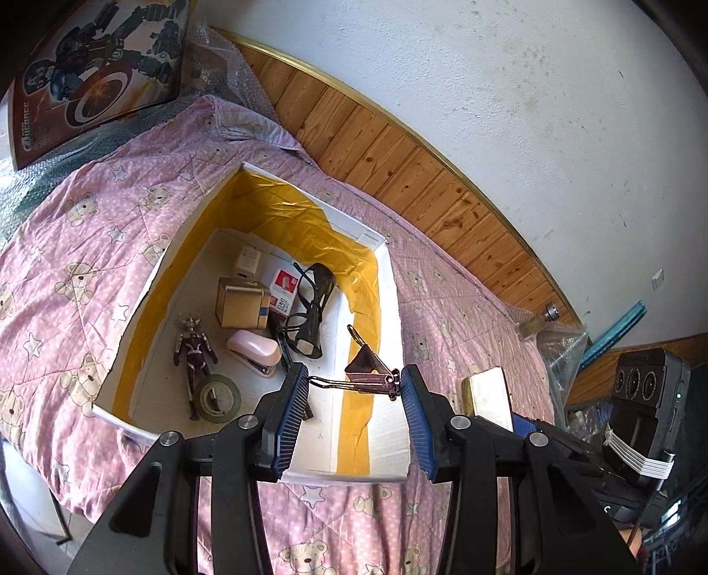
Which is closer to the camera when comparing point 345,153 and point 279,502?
point 279,502

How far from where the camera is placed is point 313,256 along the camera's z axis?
39.6 centimetres

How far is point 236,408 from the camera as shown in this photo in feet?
0.73

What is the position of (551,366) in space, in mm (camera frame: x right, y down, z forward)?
(904, 302, 977)

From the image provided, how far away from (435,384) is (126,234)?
537 millimetres

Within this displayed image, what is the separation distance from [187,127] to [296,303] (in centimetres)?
47.8

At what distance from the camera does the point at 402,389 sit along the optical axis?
118mm

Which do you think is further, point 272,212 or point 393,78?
point 393,78

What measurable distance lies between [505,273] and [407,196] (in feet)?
1.38

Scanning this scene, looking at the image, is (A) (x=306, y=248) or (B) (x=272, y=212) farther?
(A) (x=306, y=248)

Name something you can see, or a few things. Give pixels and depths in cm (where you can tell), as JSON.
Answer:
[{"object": "pink bear-print quilt", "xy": [67, 230]}, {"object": "pink stapler", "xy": [255, 354], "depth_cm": 26.0}, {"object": "red-and-white packet", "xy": [283, 288], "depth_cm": 35.6}, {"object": "white cardboard box", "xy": [390, 283], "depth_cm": 32.4}, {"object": "pink binder clip", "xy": [370, 376], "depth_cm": 12.4}, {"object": "black marker", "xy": [281, 336]}]

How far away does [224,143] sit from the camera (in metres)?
0.48

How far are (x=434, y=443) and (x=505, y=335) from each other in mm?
858

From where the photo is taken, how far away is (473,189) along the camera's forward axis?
64.4 cm

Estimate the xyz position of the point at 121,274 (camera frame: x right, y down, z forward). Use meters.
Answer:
(-0.271, -0.029, 0.230)

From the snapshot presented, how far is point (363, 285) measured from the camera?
0.38 metres

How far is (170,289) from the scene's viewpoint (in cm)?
22.6

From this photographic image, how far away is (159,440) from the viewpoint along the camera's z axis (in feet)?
0.20
